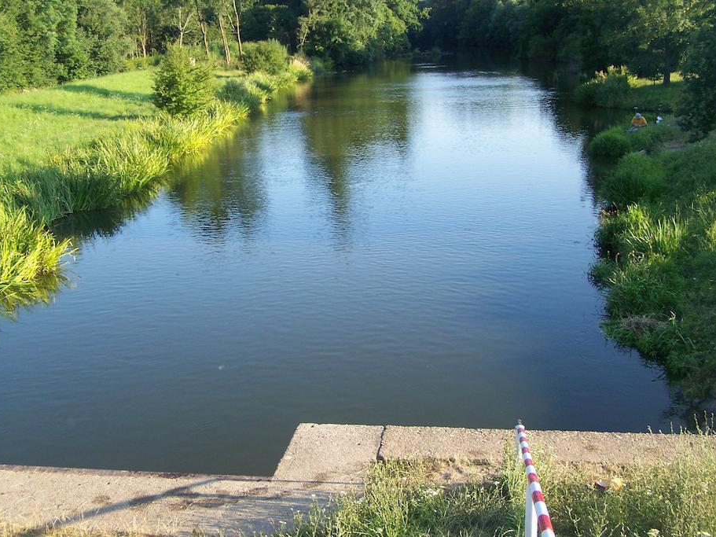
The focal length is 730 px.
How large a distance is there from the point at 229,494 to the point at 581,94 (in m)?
31.4

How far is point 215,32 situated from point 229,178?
162ft

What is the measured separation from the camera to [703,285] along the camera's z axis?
31.5 feet

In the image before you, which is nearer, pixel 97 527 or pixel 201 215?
pixel 97 527

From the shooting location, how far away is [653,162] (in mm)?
16434

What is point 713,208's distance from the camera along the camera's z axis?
38.9 ft

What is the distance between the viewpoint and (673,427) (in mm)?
7729

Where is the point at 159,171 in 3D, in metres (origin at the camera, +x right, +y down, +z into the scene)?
(-5.70, -2.77, 20.69)

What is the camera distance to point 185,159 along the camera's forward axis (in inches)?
923

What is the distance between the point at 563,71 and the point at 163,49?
36.5 meters

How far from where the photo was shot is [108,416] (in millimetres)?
8280

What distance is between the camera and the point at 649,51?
31.7m

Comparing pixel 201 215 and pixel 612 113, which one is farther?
pixel 612 113

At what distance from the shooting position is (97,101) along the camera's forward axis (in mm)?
31929

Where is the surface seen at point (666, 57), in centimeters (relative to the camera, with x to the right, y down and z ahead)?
(1326, -908, 3141)

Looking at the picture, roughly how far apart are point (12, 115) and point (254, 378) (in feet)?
73.6

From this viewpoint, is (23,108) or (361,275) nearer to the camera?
(361,275)

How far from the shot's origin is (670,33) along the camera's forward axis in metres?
30.3

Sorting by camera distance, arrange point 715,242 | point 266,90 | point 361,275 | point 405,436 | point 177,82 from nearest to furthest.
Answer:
point 405,436, point 715,242, point 361,275, point 177,82, point 266,90

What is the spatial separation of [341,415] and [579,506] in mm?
3712

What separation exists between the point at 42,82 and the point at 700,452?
46541mm

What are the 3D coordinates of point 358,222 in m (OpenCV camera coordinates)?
(0.00, -0.98, 15.60)

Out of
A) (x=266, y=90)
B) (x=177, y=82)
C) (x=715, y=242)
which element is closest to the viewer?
(x=715, y=242)
